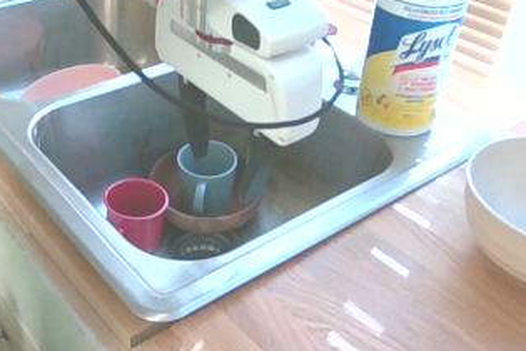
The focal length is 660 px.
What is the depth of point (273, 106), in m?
0.529
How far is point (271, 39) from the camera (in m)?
0.485
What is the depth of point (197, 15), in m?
0.531
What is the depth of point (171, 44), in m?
0.633
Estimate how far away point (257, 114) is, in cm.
55.1
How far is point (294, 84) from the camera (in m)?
0.505
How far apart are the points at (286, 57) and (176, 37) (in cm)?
14.8
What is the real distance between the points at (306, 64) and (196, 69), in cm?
13.0
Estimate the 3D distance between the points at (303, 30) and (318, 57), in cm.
3.1
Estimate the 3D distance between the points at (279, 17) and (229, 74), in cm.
8.2
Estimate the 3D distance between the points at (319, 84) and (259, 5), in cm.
7.8
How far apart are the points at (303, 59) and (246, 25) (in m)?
0.052
